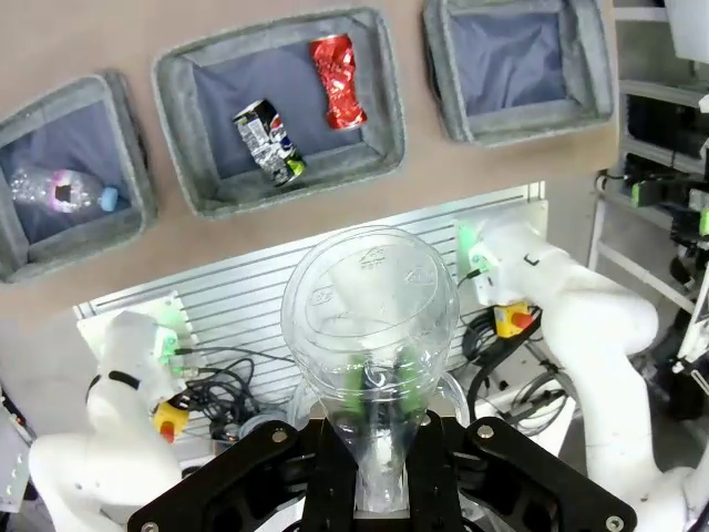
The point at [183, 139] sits 46.7 cm from the camera.
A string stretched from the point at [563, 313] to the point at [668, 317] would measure 300.5 cm.
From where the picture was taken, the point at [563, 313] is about 54.0 cm away.
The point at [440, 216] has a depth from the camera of 80.2 cm.
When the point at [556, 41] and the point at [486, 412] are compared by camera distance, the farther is the point at [486, 412].
